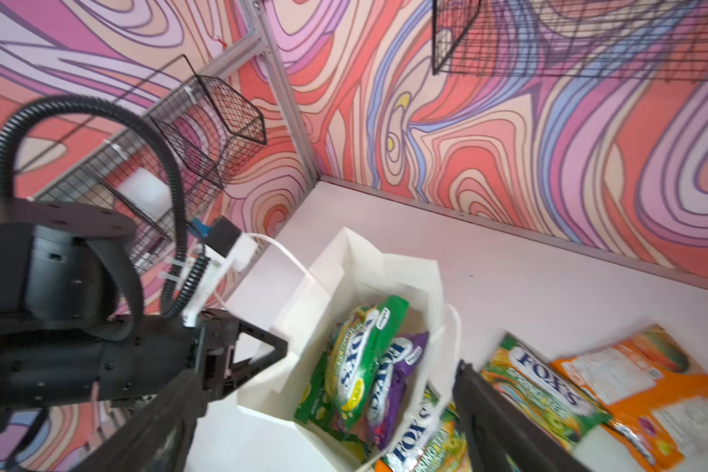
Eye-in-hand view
For someone standing across from the camera and looking straight back at it, is the purple packet at (401,358) to the left or right of the Spring Tea packet at (519,375)?
Answer: Right.
Measuring horizontal pixel position from the image's left edge, is the purple packet at (401,358) nearer to that edge than the Spring Tea packet at (519,375)?
Answer: Yes.
